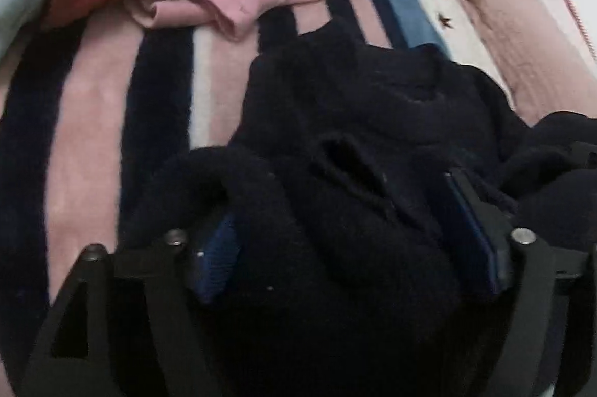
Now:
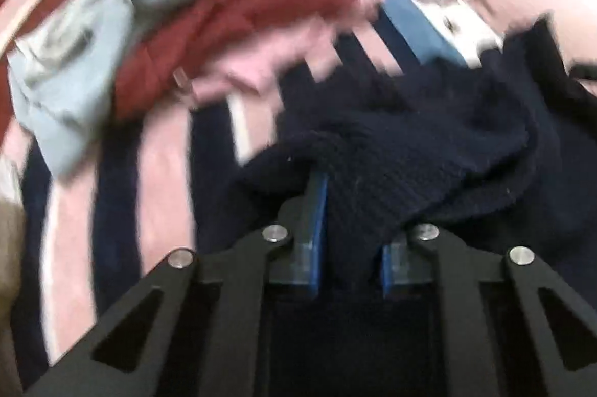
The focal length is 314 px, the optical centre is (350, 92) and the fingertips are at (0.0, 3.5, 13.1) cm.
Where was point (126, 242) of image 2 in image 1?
[29, 207]
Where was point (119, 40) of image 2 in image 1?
out of view
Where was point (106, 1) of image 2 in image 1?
out of view
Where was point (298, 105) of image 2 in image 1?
[277, 60]
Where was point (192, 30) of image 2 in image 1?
out of view
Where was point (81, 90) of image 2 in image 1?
out of view
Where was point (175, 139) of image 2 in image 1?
[117, 69]
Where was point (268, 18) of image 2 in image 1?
out of view
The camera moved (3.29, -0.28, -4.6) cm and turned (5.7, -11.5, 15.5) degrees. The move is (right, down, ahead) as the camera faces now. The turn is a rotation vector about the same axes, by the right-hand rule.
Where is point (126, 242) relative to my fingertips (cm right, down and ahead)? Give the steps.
Same point in image 1: (29, 207)
Lens distortion: too large to triangulate
Depth ≈ 12.5 cm
Right of the camera ≈ -12.4 cm
Down from the camera ≈ 8.3 cm
From the fingertips = (right, down, depth) − fingertips = (-12.4, 8.3, 12.5) − (0.0, 3.5, 13.1) = (-12.4, 4.8, -0.6) cm
Between the fingers? no
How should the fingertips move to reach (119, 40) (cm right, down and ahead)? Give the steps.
Same point in image 1: out of view, so can't triangulate
Depth ≈ 15.7 cm
Right of the camera ≈ -14.7 cm
Down from the camera ≈ -3.3 cm
From the fingertips = (right, down, depth) − fingertips = (-14.7, -3.3, 15.7) − (0.0, 3.5, 13.1) = (-14.7, -6.8, 2.6) cm
Between the fingers? no
